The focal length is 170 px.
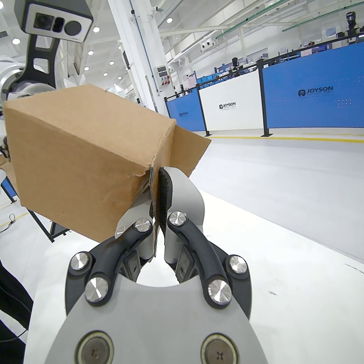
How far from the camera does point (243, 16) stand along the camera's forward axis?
4.109 metres

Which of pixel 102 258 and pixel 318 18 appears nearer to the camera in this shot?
pixel 102 258

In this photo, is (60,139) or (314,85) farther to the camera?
(314,85)

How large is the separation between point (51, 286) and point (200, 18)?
6.360 meters

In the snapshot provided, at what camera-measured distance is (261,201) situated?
5.339 ft

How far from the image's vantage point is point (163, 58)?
12.826ft

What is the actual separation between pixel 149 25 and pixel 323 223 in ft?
15.889

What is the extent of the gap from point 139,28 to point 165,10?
1.393 meters

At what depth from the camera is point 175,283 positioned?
343 millimetres

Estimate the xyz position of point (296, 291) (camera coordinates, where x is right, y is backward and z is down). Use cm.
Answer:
(18.9, -28.2, 18.2)

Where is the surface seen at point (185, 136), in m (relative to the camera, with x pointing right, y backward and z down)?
(0.001, -0.164, -0.043)

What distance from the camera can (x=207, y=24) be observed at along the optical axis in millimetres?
4600

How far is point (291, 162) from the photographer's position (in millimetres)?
2094

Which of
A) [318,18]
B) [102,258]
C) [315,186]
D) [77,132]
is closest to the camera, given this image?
[102,258]

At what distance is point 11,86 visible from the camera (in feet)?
0.556

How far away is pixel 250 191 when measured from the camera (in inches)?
70.90

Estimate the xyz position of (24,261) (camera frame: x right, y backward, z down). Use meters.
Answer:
(-1.693, -1.562, 0.861)

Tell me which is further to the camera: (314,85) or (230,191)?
(314,85)

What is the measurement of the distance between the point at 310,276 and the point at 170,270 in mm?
268

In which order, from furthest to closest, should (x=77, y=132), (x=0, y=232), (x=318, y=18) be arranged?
(x=318, y=18) → (x=0, y=232) → (x=77, y=132)

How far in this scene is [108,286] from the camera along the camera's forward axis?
56 millimetres

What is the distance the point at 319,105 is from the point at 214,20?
13.683 ft

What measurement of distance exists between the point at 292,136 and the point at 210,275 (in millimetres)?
3318
